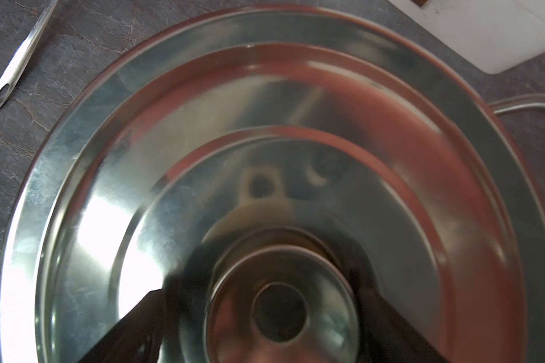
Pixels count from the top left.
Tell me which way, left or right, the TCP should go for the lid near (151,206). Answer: Left.
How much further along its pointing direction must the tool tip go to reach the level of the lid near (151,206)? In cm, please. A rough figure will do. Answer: 3 cm.
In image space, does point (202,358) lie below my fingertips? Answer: Yes.
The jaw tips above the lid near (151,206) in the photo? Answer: No.
